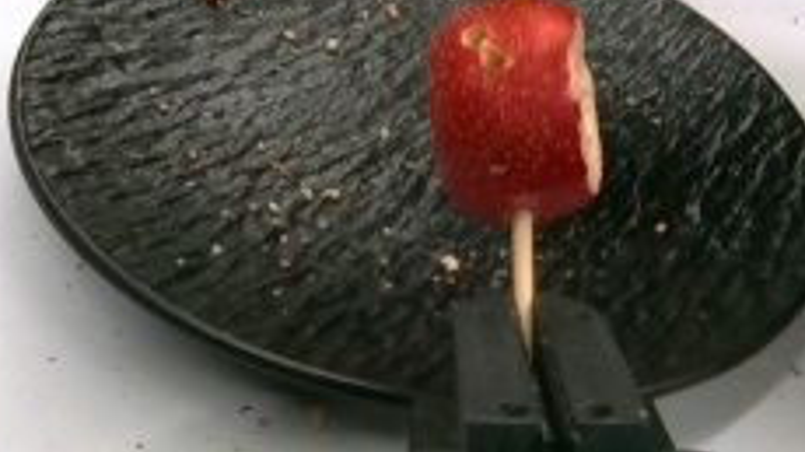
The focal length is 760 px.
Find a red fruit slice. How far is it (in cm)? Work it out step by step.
Position in the image: (512, 117)
Opposite edges: (431, 120), (594, 100)
Apparent size = √((594 − 431)² + (120 − 100)²) = 164 px
Actual size ≈ 2.0 cm
Depth = focal length × actual size ÷ apparent size = 760 × 2.0 ÷ 164 = 9.3 cm
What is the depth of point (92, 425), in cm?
14.5
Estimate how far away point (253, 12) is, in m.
0.226
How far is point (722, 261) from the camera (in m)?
0.182
